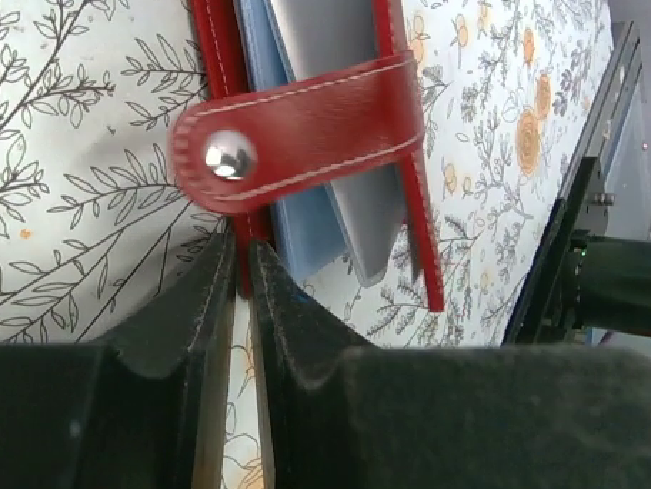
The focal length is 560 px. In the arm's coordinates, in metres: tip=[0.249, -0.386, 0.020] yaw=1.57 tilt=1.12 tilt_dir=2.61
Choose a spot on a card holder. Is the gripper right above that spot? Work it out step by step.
Card holder: at (303, 135)
Going straight down, the gripper lands at: (239, 250)
Error right in the picture ≈ -0.022 m (as if seen from straight overhead; perspective puts the point's pixel right of the landing spot)
Error up in the picture ≈ 0.026 m
Picture right, in the arm's axes = (cos(yaw), sin(yaw)) = (cos(1.57), sin(1.57)) = (0.001, 1.000)
Picture up, in the arm's axes = (-sin(yaw), cos(yaw)) = (-1.000, 0.001)
Move = error right × picture right + error up × picture up = -0.022 × (0.001, 1.000) + 0.026 × (-1.000, 0.001) = (-0.026, -0.022) m
New position = tip + move = (0.249, -0.386) + (-0.026, -0.022) = (0.223, -0.408) m
Distance to move = √((-0.026)² + (-0.022)²) = 0.034 m
Lined up (within 0.02 m)? 0.034 ≥ 0.02, so no
